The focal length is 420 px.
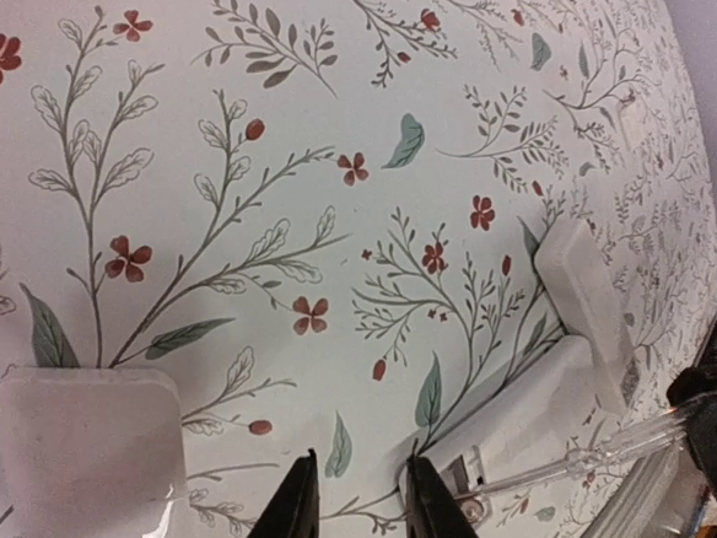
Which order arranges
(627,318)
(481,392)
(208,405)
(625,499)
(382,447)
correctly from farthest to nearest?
(625,499) > (627,318) > (481,392) > (382,447) > (208,405)

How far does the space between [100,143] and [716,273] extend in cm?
70.4

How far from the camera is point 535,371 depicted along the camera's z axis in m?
0.190

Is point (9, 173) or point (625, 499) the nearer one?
point (9, 173)

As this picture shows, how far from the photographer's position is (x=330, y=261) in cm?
14.5

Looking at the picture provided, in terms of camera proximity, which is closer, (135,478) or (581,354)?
(135,478)

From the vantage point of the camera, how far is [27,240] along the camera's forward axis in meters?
0.094

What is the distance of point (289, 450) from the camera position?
0.449ft

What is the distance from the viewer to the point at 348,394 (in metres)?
0.149

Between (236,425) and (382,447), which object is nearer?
(236,425)

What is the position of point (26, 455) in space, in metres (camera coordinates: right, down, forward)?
(-0.100, 0.057, 0.090)

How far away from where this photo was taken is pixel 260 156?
0.430 feet

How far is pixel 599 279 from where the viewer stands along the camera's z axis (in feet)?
0.666

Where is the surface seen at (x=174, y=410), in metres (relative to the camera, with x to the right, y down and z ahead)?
(-0.056, 0.043, 0.114)

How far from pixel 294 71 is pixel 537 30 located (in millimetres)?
172

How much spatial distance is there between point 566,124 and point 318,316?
19.4cm

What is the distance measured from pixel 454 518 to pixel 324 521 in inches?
3.89

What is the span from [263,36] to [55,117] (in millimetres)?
75

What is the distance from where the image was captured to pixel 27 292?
94mm

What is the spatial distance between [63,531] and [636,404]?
388mm

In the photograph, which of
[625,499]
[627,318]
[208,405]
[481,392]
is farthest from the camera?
[625,499]

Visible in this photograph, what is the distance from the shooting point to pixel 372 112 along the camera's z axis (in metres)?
0.153

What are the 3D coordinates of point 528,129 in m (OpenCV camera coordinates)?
(0.091, -0.074, 0.203)
